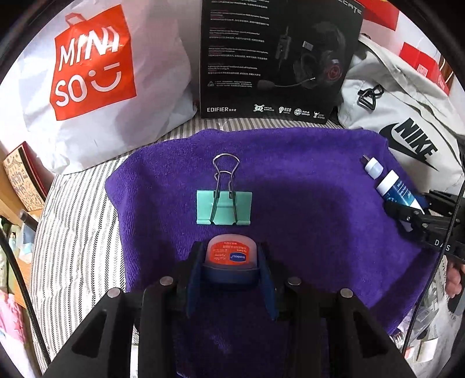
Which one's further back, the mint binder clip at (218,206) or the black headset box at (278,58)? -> The black headset box
